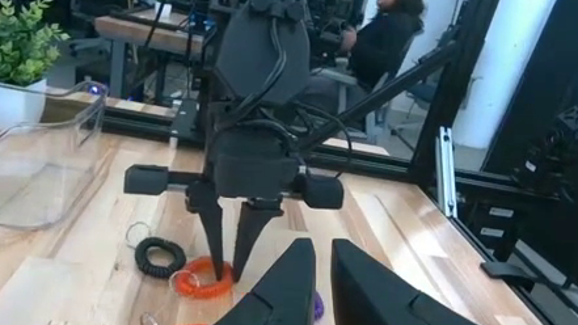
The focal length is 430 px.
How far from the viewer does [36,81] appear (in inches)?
21.73

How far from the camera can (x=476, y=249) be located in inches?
21.66

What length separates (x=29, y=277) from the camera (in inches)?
12.81

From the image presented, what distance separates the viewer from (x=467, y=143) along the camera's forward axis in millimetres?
3413

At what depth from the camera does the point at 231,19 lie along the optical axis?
0.981ft

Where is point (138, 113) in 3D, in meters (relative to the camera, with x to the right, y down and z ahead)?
(-0.248, -0.080, 0.701)

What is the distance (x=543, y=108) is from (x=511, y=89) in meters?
0.366

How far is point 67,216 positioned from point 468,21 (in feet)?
1.951

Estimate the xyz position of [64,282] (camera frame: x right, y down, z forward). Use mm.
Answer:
(-178, 95, 329)

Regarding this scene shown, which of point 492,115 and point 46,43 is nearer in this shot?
point 46,43

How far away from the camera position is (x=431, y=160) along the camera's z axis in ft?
2.323

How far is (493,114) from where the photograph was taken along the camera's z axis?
317.2cm

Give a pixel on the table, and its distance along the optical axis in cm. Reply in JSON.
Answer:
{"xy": [368, 228], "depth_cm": 53.9}

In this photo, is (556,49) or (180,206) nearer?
(180,206)

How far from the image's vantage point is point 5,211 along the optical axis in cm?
39.8

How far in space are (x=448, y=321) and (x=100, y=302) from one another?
31.7 cm

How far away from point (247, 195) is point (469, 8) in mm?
512

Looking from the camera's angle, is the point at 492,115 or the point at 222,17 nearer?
the point at 222,17
